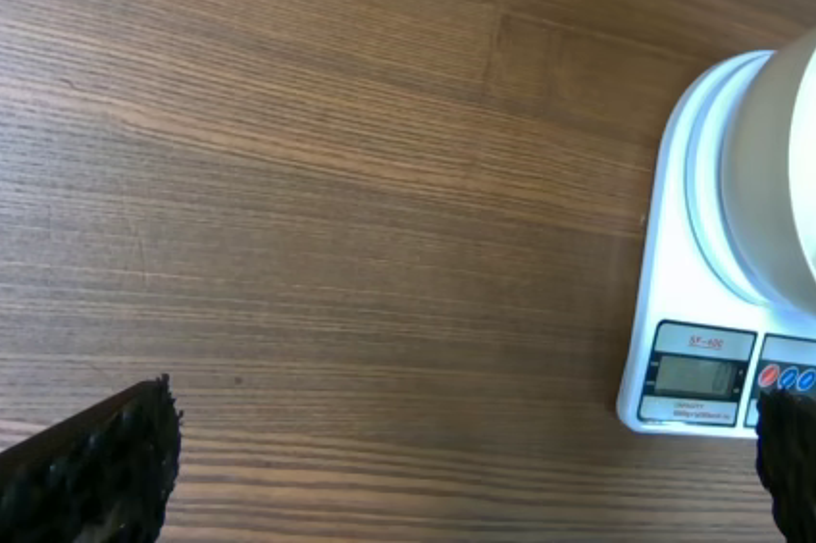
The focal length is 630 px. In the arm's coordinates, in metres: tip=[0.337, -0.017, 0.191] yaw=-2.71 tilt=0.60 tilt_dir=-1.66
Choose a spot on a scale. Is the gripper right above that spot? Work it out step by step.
Scale: pixel (726, 343)
Spot straight below the gripper: (336, 294)
Offset right in the image: about 0.206 m
Offset up in the image: about -0.030 m
Image right, in the arm's axes = (cos(yaw), sin(yaw)) = (cos(-2.71), sin(-2.71)) = (-0.908, -0.418)
Image up, in the arm's axes = (-sin(yaw), cos(yaw)) = (0.418, -0.908)
Move = offset right * image right + offset up * image up = 0.206 * (-0.908, -0.418) + (-0.030) * (0.418, -0.908) = (-0.200, -0.059) m
Goal = tip + move = (0.337, -0.017) + (-0.200, -0.059) = (0.137, -0.076) m
Distance to move = sqrt((-0.200)^2 + (-0.059)^2) = 0.209 m
Lined up (within 0.02 m)? 0.209 >= 0.02, so no
